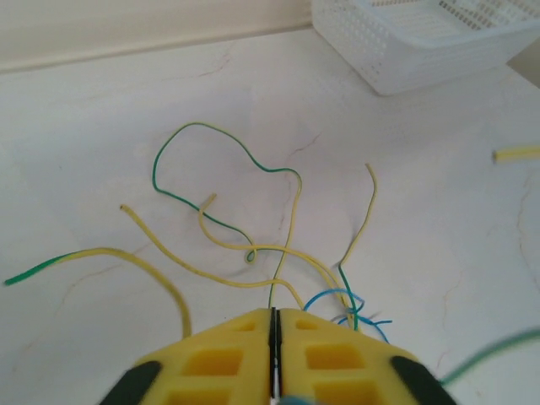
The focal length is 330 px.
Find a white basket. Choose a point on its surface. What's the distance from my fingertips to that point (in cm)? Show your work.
Where the fingertips would meet: pixel (276, 325), depth ~ 9.4 cm
White basket: pixel (403, 44), depth ~ 35.9 cm
Forward = object depth - fingertip depth = 35.9 - 9.4 = 26.5 cm
Right of the fingertips ~ 14.4 cm
Down from the fingertips ~ -20.7 cm
Distance = sqrt(forward**2 + right**2 + down**2) = sqrt(26.5**2 + 14.4**2 + (-20.7)**2) = 36.6 cm
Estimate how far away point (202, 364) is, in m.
0.072
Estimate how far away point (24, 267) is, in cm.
26.6
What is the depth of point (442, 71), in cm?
44.6
